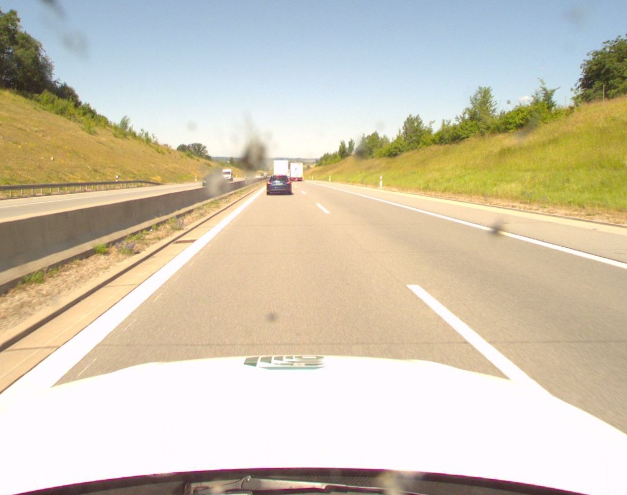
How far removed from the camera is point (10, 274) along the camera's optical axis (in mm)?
6109

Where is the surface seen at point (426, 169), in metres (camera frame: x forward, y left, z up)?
(46.58, -10.55, 7.47)

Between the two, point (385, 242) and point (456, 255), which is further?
point (385, 242)

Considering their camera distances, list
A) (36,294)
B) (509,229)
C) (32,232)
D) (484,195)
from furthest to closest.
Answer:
(484,195)
(509,229)
(32,232)
(36,294)

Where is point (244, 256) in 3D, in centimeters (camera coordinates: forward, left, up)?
(908, 131, -13)

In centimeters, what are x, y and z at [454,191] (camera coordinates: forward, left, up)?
(3118, -869, 358)

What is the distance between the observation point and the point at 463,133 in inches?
2017

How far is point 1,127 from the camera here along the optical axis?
161 ft

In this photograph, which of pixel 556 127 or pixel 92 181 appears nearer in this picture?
pixel 556 127

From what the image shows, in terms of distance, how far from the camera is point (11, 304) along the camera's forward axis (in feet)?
18.3

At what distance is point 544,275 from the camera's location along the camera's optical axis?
7.44 meters

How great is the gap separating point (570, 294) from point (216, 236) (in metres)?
7.86

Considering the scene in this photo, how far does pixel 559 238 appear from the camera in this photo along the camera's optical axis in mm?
11433

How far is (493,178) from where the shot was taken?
28.8 meters

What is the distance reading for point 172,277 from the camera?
289 inches

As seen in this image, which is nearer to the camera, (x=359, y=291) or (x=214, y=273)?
(x=359, y=291)

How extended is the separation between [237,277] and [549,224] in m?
10.7

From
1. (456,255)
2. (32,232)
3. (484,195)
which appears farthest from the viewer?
(484,195)

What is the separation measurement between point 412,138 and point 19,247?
69.9m

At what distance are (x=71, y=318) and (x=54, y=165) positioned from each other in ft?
155

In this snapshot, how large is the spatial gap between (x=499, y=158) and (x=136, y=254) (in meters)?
30.1

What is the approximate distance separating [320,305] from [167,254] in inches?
190

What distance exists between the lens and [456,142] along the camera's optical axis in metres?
54.4
